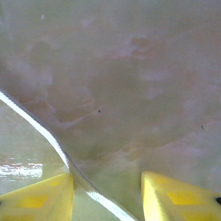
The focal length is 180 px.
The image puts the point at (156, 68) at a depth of 0.082 m.
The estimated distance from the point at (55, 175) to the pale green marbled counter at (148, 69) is 0.071 m.
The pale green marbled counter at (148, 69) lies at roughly 0.082 m from the camera.
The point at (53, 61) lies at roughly 0.079 m from the camera.
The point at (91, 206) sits 0.098 m from the camera.
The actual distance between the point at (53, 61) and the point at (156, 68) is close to 0.046 m.
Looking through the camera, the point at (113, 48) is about 0.079 m away.
